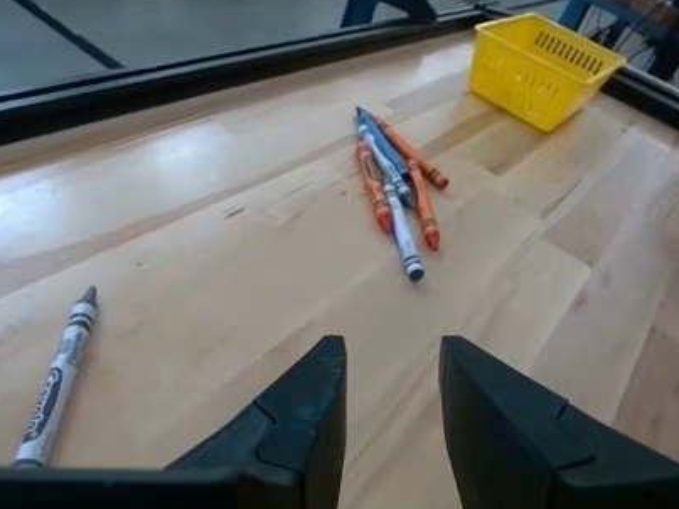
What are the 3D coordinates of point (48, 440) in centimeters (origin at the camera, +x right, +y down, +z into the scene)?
(-9.5, 6.1, 17.7)

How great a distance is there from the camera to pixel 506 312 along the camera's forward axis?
29.1 centimetres

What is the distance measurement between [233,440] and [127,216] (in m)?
0.231

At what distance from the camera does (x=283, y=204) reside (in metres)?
0.312

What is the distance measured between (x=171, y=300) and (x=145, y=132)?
0.455ft

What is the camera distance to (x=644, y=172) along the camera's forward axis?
1.605ft

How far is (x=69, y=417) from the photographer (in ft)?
0.617

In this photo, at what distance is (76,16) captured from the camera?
242.3 centimetres

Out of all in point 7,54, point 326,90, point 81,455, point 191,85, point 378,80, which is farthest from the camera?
point 7,54

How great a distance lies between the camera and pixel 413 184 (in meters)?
0.357

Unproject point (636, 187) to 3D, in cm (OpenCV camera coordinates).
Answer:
(25.2, -5.7, 45.9)

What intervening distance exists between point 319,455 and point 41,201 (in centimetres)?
24.9

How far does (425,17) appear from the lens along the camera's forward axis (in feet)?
1.936

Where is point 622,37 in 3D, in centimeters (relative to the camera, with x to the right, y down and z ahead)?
(86.8, -66.4, 166.3)

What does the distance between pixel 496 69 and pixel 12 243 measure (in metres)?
0.413

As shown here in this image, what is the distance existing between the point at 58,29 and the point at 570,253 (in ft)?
7.910

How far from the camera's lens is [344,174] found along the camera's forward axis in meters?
0.354

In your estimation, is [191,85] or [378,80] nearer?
[191,85]

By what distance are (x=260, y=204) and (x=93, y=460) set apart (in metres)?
0.163

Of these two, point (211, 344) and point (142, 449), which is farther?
point (211, 344)

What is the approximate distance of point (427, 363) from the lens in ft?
0.818

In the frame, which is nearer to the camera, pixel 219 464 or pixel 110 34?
pixel 219 464

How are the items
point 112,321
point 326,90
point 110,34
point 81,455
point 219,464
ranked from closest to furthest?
1. point 219,464
2. point 81,455
3. point 112,321
4. point 326,90
5. point 110,34
